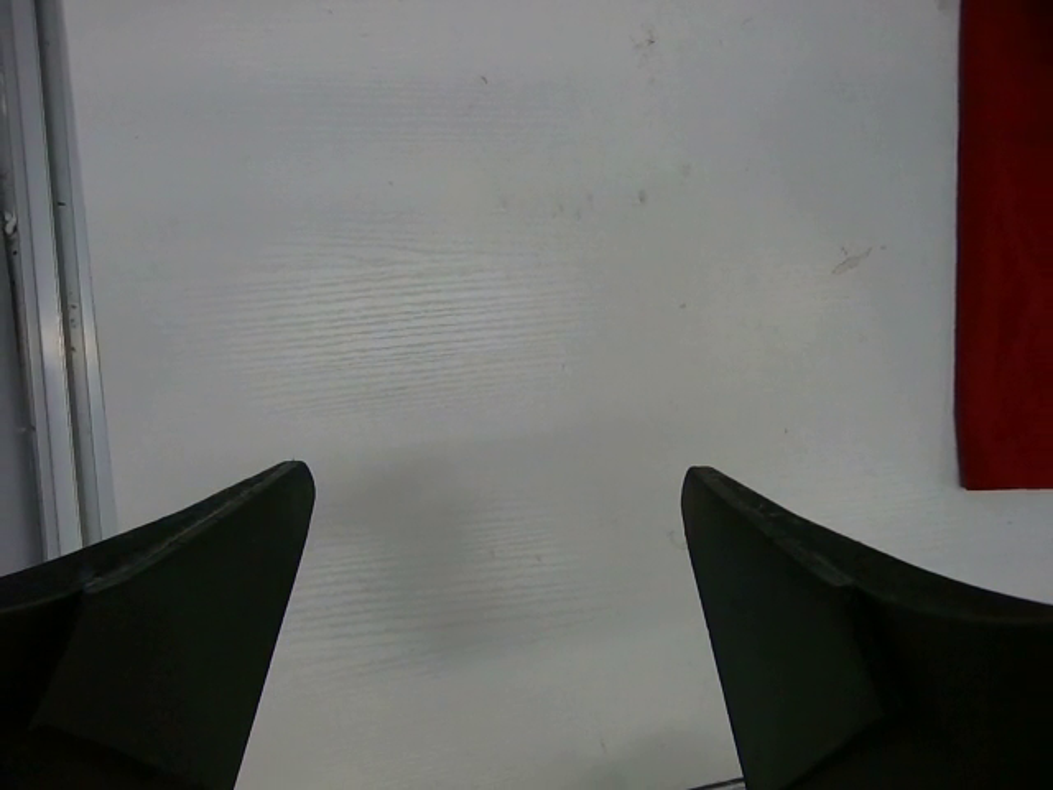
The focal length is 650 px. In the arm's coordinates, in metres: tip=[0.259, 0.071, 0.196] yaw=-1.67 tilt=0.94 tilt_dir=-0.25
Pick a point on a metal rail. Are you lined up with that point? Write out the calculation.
Metal rail: at (58, 280)
Going straight down, the gripper lands at: (441, 453)
Error right in the image ~ -0.186 m
Error up in the image ~ 0.084 m
Image right, in the arm's axes = (cos(yaw), sin(yaw)) = (cos(-1.67), sin(-1.67)) = (-0.099, -0.995)
Image up, in the arm's axes = (-sin(yaw), cos(yaw)) = (0.995, -0.099)
Move = error right * image right + error up * image up = -0.186 * (-0.099, -0.995) + 0.084 * (0.995, -0.099) = (0.102, 0.177) m
Goal = tip + move = (0.259, 0.071) + (0.102, 0.177) = (0.361, 0.248) m
Length of the move = sqrt(0.102**2 + 0.177**2) = 0.204 m
Lined up (within 0.02 m)? 0.204 >= 0.02, so no
